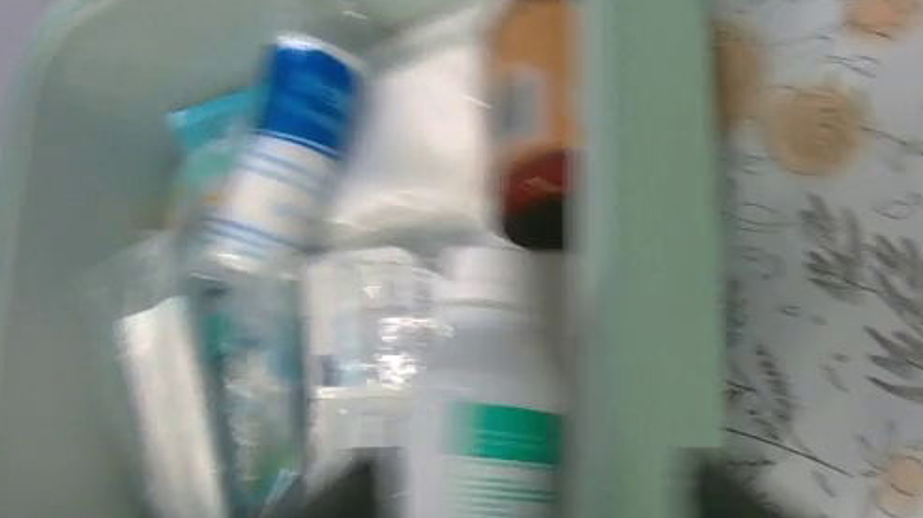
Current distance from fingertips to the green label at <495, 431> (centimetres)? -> About 6.2 cm.
